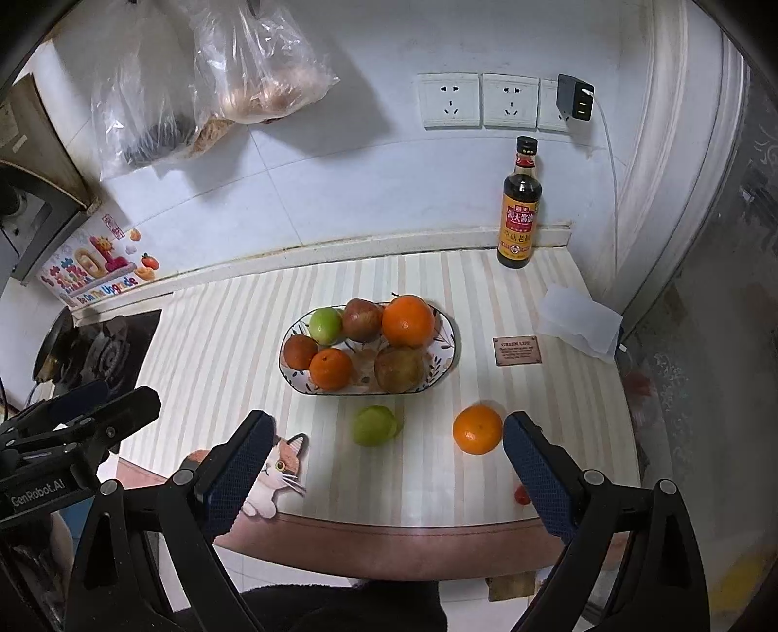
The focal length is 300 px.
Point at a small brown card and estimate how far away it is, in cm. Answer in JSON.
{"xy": [517, 350], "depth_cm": 43.1}
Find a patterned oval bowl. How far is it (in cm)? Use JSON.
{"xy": [450, 353], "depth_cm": 42.1}
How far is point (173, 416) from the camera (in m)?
0.462
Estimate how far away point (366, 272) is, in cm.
56.5
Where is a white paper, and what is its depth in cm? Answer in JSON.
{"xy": [579, 321], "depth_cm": 41.3}
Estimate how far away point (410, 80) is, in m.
0.302
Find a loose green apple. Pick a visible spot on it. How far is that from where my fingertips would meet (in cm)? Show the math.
Where the fingertips would meet: pixel (390, 414), depth ≈ 12.9 cm
Loose green apple: pixel (375, 426), depth ≈ 36.0 cm
Forward = object depth − fingertip depth = 36.0 − 12.9 = 23.1 cm
Right of the fingertips ≈ -1.7 cm
Down from the fingertips ≈ 8.0 cm
Straight-line distance = √(forward² + right² + down²) = √(23.1² + (-1.7)² + 8.0²) = 24.5 cm
